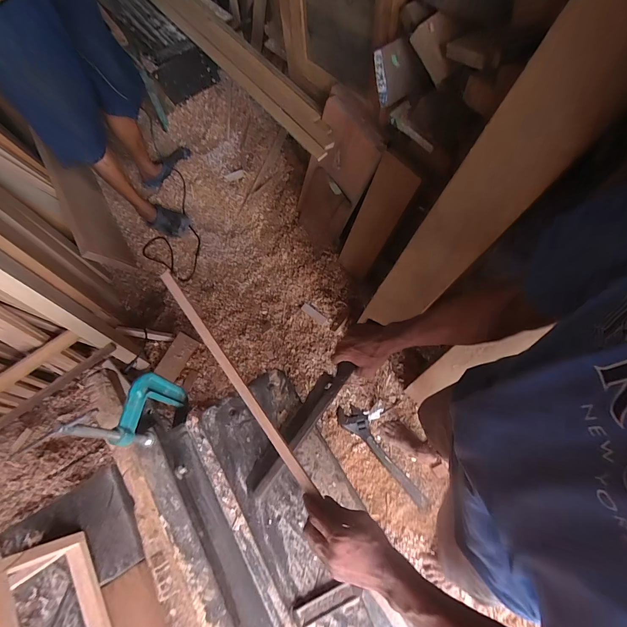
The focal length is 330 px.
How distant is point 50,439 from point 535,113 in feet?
5.633

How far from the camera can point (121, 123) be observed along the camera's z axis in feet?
4.421

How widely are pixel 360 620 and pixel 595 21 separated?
89.3 cm

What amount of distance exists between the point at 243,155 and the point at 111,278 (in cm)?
86.8

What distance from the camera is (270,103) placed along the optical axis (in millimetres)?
1087

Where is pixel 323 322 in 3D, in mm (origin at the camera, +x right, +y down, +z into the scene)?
(45, 40, 1429)

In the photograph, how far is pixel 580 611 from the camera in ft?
0.851

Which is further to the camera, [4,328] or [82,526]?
[4,328]

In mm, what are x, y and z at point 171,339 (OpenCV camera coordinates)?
(-622, 112, 1423)

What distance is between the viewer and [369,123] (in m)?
1.040

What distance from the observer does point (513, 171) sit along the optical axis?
56.7cm

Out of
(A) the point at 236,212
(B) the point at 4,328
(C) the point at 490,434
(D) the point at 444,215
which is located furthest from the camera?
(A) the point at 236,212

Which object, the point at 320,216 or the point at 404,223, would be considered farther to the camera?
the point at 320,216

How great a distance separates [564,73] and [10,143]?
185.4 cm

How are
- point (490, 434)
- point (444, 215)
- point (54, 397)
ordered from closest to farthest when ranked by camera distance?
point (490, 434)
point (444, 215)
point (54, 397)

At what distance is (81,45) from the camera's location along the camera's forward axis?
99.5 centimetres

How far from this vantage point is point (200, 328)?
0.554 m

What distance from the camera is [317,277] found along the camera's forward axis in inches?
58.55

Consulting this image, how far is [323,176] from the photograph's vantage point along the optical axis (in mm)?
1245

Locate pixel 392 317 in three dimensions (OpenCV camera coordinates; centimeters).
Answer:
(25.2, 1.3, 104.3)

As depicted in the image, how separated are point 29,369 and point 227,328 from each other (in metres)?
0.742

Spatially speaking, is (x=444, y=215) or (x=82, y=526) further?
(x=444, y=215)

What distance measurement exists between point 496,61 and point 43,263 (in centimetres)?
132.9
